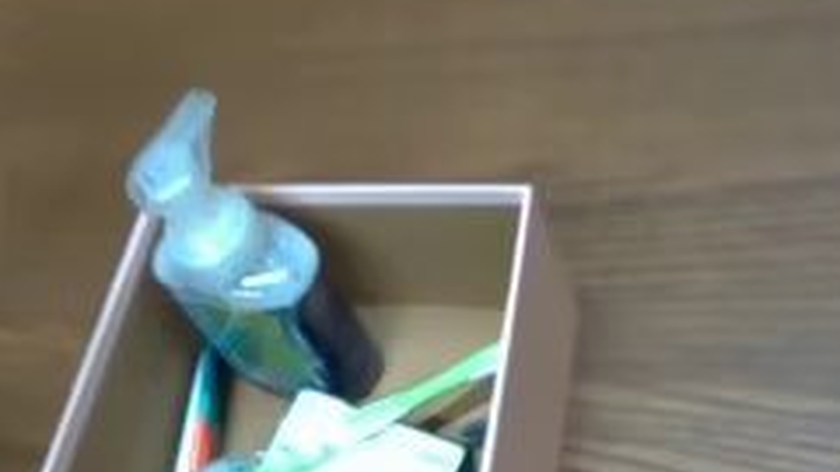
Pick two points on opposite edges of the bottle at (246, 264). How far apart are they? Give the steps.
Physical span ~ 6.3 cm
Opposite edges: (183, 308), (298, 229)
Span in the image = sqrt((298 - 183)**2 + (308 - 229)**2) = 140 px
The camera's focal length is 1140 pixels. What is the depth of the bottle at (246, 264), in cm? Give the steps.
Depth = focal length * physical span / span in the image = 1140 * 6.3 / 140 = 51.3 cm
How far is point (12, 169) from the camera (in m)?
0.771
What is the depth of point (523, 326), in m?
0.452
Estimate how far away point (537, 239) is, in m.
0.471
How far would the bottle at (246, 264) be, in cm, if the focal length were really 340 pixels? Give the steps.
Depth = focal length * physical span / span in the image = 340 * 6.3 / 140 = 15.3 cm
